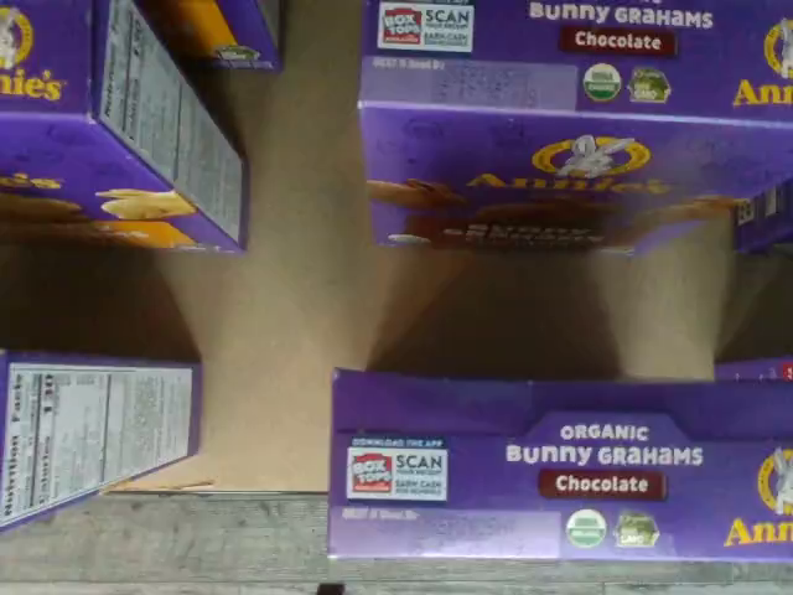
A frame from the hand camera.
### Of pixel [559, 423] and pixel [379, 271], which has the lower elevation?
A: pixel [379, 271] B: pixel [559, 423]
A

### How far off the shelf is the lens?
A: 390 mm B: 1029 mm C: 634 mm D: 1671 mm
A

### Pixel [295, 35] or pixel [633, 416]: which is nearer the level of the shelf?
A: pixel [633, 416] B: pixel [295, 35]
B

